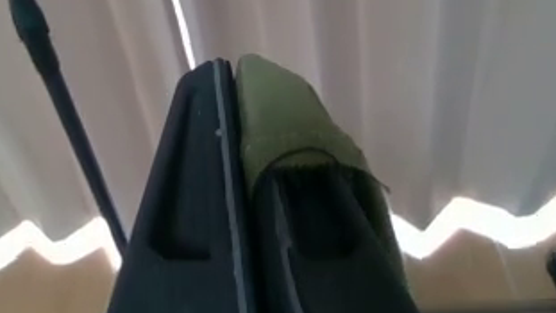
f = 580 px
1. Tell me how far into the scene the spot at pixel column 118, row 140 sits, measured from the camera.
around 107.4 centimetres
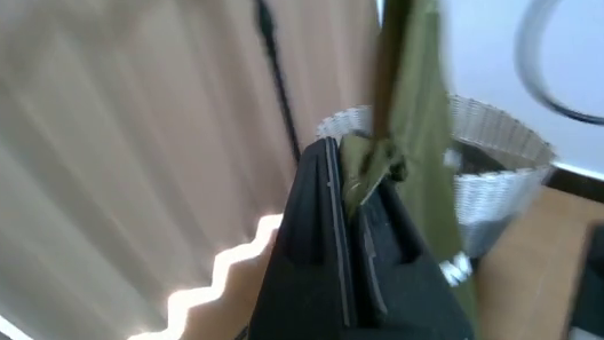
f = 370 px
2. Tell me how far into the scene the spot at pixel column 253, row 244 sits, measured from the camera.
around 122.9 centimetres
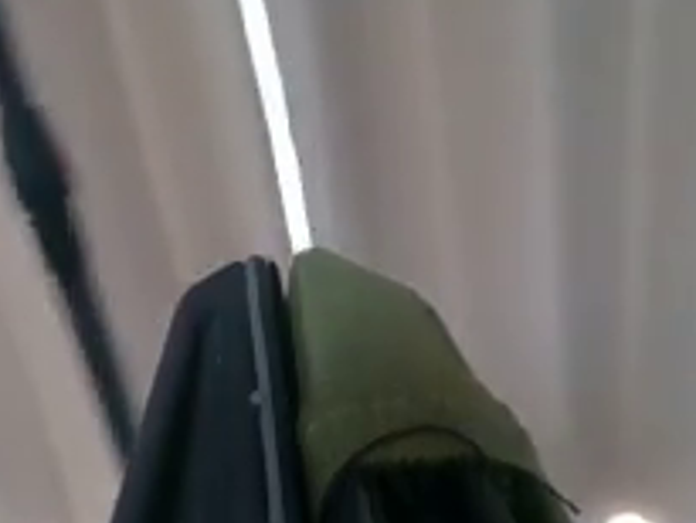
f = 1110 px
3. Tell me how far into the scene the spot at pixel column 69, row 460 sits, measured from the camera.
around 110.7 centimetres
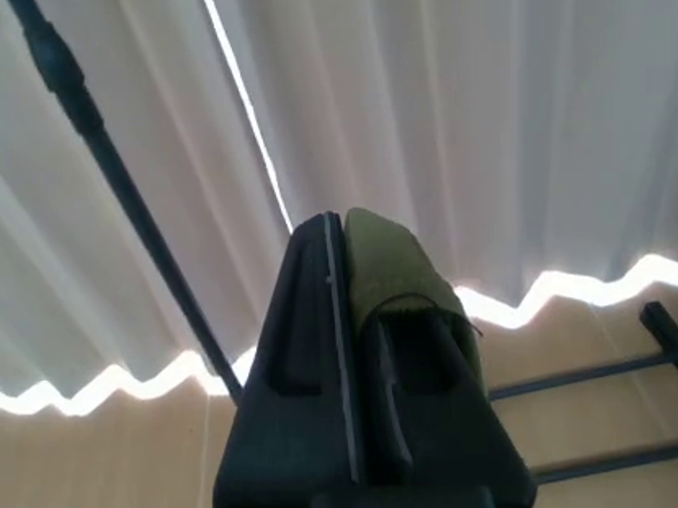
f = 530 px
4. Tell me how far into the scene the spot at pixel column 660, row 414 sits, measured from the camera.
around 92.3 centimetres
